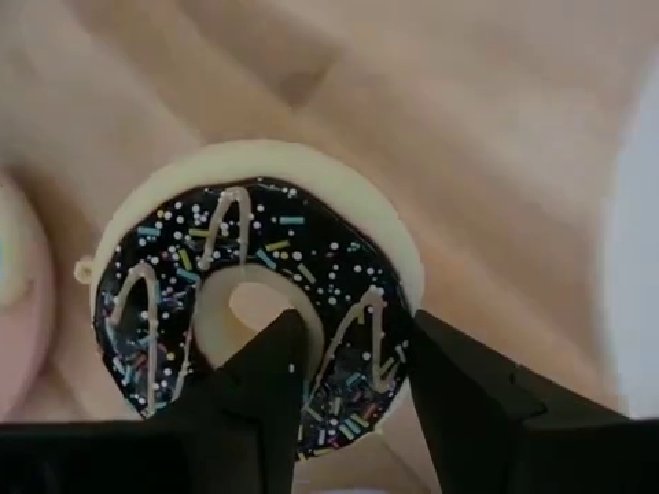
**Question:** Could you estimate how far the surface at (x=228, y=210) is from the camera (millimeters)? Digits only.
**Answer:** 89

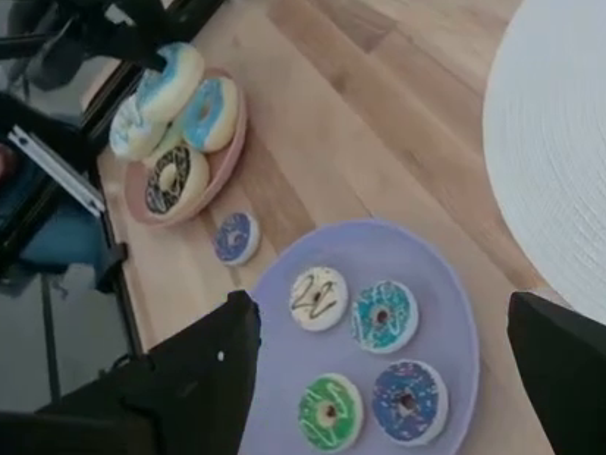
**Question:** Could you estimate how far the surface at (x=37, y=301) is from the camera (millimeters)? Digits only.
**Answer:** 2346

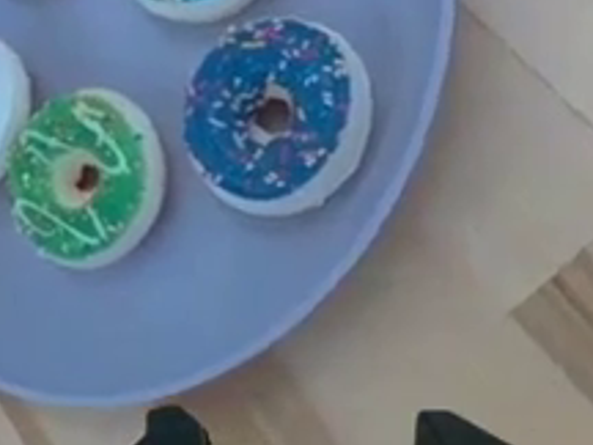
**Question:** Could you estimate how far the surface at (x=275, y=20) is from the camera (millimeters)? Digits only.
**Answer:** 226

